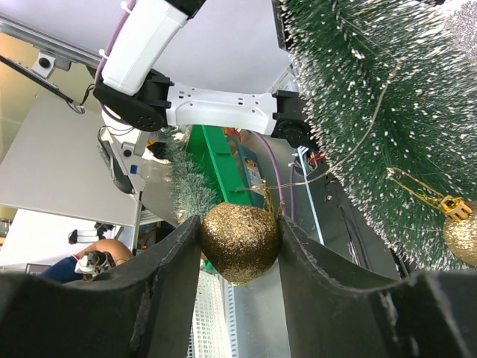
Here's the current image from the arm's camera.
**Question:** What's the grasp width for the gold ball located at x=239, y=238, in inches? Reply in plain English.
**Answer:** Measured across, the gold ball located at x=239, y=238 comes to 1.4 inches.

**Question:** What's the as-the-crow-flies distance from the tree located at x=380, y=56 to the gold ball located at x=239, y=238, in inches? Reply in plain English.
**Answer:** A straight line from the tree located at x=380, y=56 to the gold ball located at x=239, y=238 would be 4.4 inches long.

